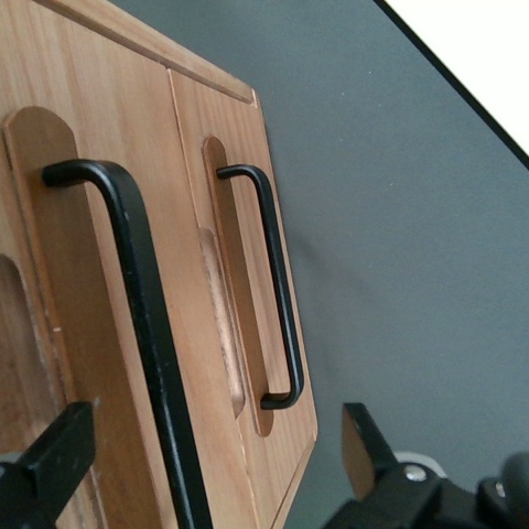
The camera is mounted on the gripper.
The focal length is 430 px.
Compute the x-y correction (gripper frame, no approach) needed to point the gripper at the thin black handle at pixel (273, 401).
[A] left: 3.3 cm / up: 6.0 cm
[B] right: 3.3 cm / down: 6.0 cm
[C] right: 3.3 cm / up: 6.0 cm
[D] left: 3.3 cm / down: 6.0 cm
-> [B] right: 3.3 cm / down: 6.0 cm
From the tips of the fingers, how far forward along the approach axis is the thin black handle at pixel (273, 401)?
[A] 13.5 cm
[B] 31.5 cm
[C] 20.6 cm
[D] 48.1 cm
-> [A] 13.5 cm
